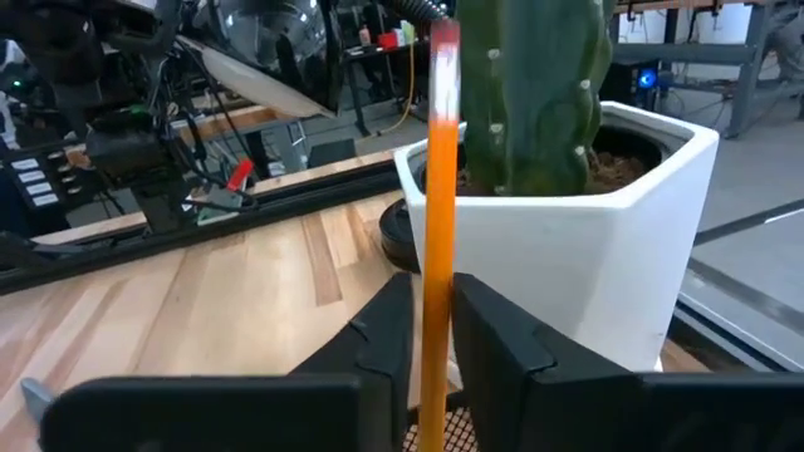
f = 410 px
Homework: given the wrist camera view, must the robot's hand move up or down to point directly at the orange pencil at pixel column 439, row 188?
Up in the wrist-cam view.
